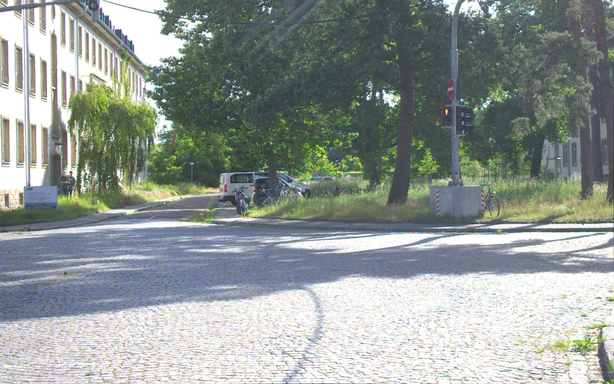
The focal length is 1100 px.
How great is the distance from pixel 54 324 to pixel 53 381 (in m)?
3.21

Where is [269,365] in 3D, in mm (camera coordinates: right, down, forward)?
(-286, 1410, 8785)

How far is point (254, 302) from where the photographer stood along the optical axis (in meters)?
13.0

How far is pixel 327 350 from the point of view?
375 inches

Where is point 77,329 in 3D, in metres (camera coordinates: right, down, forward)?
(-2.27, 1.40, 10.93)

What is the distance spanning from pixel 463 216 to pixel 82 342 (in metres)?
23.1

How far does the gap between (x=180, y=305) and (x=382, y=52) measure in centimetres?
2680

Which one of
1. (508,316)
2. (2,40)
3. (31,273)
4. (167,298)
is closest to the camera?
(508,316)

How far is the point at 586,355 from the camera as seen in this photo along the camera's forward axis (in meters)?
9.58

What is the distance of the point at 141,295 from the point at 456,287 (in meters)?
4.23

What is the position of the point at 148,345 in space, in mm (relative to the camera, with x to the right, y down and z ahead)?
(-1412, 1418, 9917)

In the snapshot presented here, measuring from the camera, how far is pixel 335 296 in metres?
13.6

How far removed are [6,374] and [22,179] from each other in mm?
42605

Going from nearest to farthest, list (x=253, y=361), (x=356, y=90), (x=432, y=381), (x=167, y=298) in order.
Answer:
(x=432, y=381) < (x=253, y=361) < (x=167, y=298) < (x=356, y=90)

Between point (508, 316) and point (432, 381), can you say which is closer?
point (432, 381)

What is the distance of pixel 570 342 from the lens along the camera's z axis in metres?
10.4

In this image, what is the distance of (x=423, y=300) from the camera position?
1326 centimetres

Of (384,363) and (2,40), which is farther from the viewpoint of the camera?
(2,40)

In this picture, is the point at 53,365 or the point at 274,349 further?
the point at 274,349

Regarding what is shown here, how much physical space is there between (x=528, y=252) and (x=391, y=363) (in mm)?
12512

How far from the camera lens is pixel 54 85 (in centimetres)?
5794

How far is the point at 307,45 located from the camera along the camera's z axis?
124ft

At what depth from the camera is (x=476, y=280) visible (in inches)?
625
